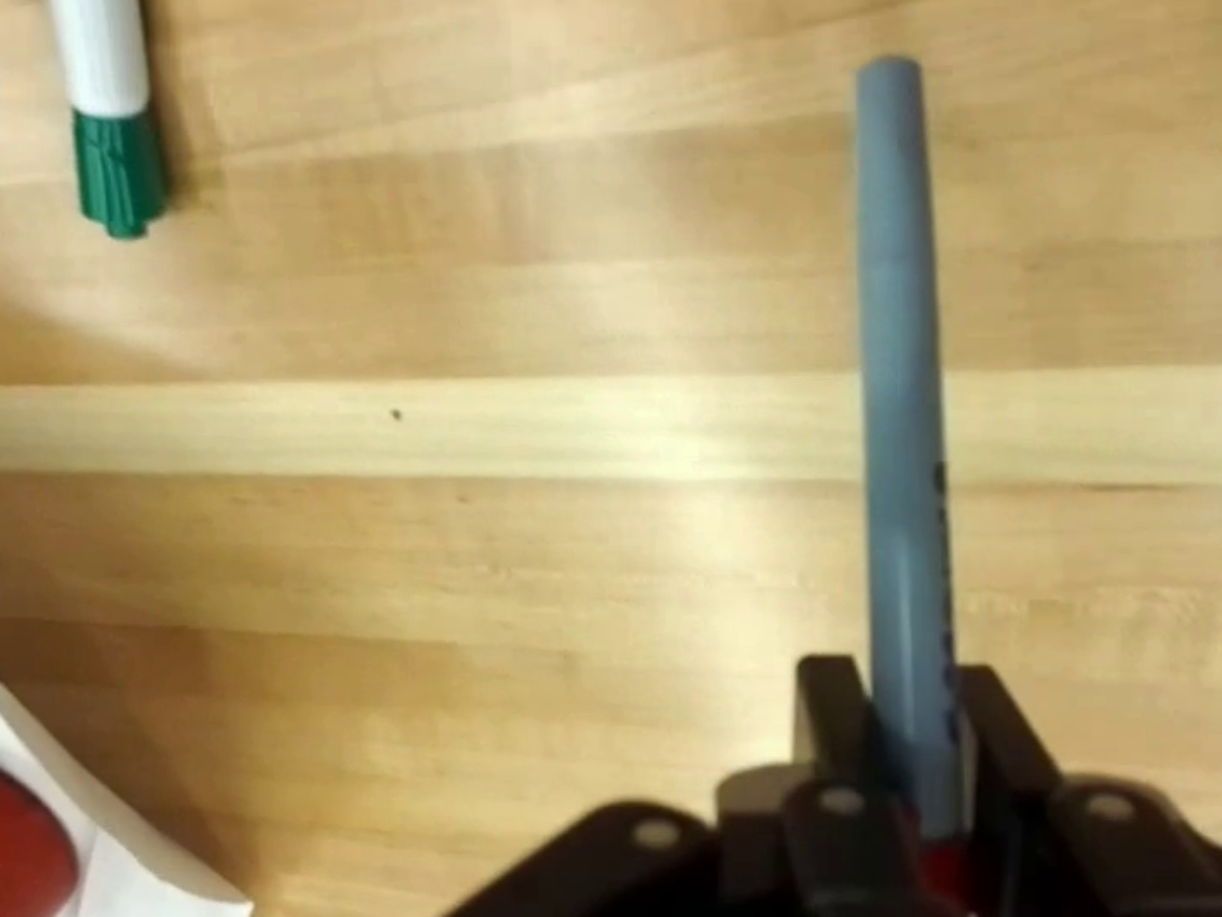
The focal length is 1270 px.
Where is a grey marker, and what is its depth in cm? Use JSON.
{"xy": [903, 377], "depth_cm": 15.4}
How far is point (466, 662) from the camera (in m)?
0.35
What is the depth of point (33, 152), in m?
0.30
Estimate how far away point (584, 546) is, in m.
0.32
